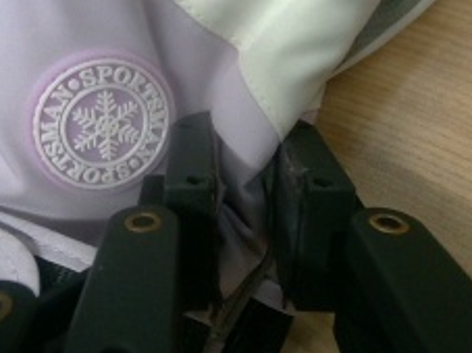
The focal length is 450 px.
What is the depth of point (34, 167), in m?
0.084
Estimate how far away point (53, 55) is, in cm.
8.0
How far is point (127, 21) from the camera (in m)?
0.082
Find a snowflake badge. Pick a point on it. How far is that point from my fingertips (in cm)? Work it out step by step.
Where the fingertips would meet: pixel (230, 158), depth ≈ 11.2 cm
Snowflake badge: pixel (100, 121), depth ≈ 8.5 cm
Forward = object depth - fingertip depth = 8.5 - 11.2 = -2.7 cm
Right of the fingertips ≈ -2.6 cm
Down from the fingertips ≈ -0.9 cm
Distance = √(forward² + right² + down²) = √((-2.7)² + (-2.6)² + (-0.9)²) = 3.9 cm
